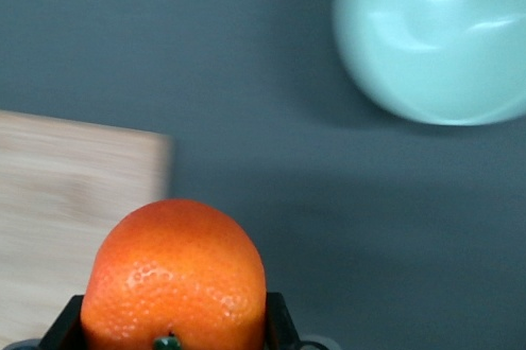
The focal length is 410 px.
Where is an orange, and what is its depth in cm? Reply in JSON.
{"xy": [173, 310], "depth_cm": 12.4}
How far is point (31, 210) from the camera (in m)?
0.303
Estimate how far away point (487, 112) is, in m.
0.245
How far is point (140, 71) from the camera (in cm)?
28.5
